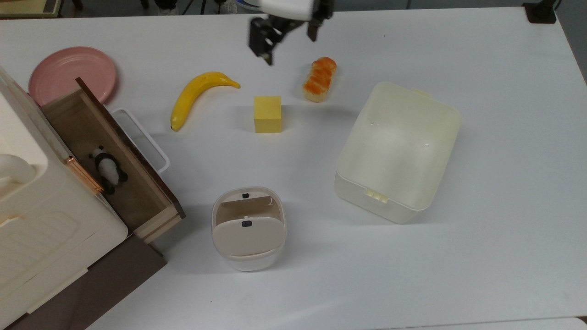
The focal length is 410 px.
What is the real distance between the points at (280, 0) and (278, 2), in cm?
0.3
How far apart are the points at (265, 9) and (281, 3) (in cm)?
2.3
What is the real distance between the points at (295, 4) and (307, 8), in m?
0.016
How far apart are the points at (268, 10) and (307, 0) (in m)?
0.048
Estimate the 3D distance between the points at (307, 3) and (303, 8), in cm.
0.7
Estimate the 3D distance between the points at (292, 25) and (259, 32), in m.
0.055
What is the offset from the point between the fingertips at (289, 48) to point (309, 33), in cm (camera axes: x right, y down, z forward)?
3.4, -2.7, 0.3
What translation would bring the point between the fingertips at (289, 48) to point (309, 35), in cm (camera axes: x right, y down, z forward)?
3.5, -2.5, 0.7
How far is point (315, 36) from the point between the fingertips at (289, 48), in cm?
4.8
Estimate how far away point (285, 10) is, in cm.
50.0
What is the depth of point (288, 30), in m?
0.625
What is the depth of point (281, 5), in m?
0.496
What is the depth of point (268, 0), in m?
0.496
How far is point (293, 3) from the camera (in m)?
0.495
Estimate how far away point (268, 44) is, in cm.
64.3
